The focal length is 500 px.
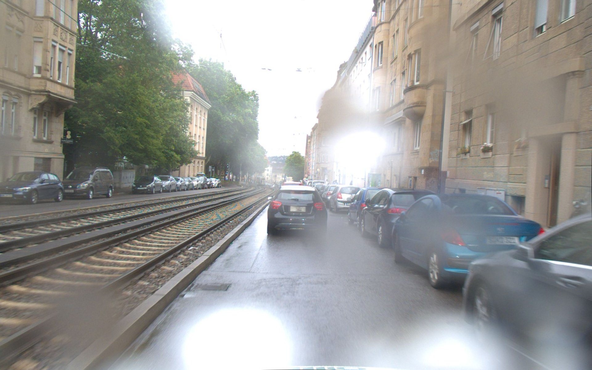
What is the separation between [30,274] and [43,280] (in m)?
0.21

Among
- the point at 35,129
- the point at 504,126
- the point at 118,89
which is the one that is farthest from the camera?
the point at 118,89

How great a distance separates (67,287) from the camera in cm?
704

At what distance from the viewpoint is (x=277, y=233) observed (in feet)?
45.5

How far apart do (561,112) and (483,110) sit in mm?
4833

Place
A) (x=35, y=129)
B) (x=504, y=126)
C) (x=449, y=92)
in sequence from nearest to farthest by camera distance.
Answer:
(x=504, y=126) → (x=449, y=92) → (x=35, y=129)

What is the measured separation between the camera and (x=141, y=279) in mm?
7654

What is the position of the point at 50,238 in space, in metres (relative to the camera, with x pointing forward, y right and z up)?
(11.05, -5.56, -1.19)

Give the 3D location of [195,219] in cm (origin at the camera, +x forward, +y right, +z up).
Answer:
(1892, -400, -138)

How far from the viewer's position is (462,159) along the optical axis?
796 inches

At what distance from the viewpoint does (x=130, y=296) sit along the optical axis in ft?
21.3

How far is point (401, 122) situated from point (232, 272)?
81.1 feet

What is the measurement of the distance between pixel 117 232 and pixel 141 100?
83.8 feet

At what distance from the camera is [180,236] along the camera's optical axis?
13.7 meters

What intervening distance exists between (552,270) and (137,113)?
123 feet

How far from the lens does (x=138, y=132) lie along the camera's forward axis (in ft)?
128

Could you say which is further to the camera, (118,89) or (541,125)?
(118,89)

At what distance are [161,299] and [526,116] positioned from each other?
43.1 ft

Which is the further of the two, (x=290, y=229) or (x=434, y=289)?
(x=290, y=229)

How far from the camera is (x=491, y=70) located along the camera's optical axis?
57.5 feet

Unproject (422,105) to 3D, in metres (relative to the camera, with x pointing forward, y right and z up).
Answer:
(26.13, 6.38, 3.84)

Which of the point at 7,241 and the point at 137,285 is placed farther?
the point at 7,241

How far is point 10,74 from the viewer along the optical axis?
27.9m
